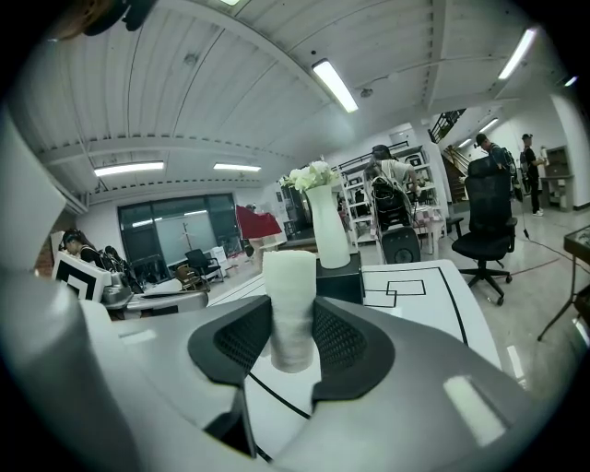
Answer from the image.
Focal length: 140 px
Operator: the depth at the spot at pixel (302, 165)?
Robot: 4.4 meters
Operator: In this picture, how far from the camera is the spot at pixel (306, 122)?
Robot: 2.4 meters
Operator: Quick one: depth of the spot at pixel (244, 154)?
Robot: 2.8 meters
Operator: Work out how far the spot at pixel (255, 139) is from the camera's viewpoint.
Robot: 2.6 meters
